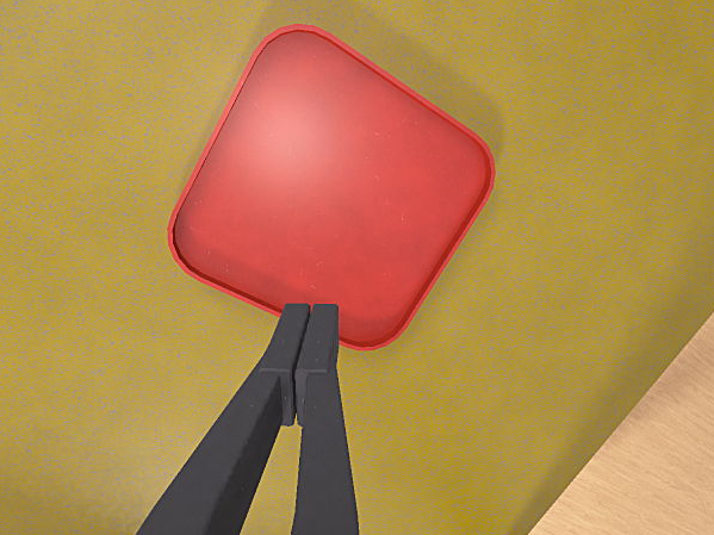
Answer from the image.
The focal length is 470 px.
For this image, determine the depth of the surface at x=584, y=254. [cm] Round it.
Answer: 37
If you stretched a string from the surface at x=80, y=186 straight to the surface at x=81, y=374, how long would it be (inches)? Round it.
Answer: 5
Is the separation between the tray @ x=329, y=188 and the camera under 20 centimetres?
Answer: No.
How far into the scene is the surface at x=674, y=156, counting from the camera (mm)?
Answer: 353
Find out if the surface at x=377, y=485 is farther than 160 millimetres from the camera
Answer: Yes.
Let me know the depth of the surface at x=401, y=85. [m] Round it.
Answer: 0.29
